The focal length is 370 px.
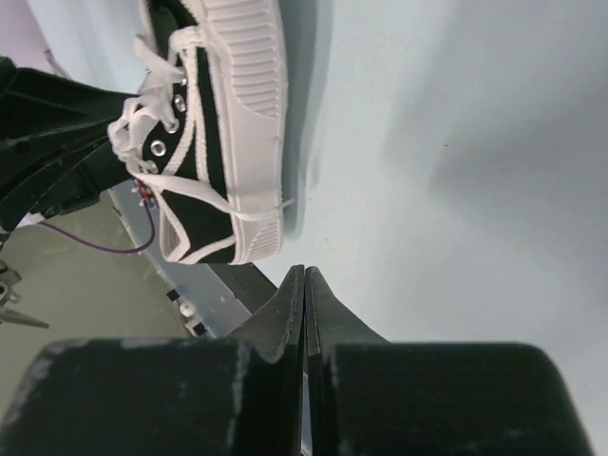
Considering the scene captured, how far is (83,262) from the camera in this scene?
1643 millimetres

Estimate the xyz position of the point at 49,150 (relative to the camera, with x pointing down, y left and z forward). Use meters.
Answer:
(-0.047, 0.154, 0.218)

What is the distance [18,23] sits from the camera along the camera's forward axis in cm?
63.5

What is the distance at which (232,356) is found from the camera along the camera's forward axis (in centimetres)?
3.3

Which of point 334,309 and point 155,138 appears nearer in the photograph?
point 334,309

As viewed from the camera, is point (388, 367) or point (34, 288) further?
point (34, 288)

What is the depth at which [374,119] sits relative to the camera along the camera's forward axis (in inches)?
7.12

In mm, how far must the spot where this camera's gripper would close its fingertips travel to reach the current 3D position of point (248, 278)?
310

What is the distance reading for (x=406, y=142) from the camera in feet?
0.57

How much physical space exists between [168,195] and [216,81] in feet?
0.25

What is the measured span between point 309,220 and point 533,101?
17.5 centimetres

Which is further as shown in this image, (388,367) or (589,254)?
(589,254)

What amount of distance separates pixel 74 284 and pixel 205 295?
125.1 centimetres

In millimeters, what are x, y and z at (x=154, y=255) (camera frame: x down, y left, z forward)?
(63, 386, 929)

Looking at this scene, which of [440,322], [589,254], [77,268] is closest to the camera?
[589,254]

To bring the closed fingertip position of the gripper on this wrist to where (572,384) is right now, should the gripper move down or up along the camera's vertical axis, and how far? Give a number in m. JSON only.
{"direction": "down", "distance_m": 0.055}

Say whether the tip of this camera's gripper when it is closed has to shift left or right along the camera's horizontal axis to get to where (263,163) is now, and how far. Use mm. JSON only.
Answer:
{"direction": "left", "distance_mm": 23}

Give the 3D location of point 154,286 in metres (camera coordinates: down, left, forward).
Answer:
(0.283, 0.771, 1.855)

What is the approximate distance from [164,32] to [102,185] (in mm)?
417

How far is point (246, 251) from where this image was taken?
254 millimetres

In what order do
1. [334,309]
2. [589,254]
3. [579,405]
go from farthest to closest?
[579,405] → [589,254] → [334,309]

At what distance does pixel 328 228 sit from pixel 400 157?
0.310 feet

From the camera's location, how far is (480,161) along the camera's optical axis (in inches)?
5.91

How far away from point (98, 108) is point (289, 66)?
13.5cm

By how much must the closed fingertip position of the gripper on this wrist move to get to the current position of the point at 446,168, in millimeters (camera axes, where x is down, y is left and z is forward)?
(-44, -62, 15)

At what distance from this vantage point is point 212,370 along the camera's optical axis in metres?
0.03

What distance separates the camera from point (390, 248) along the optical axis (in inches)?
8.73
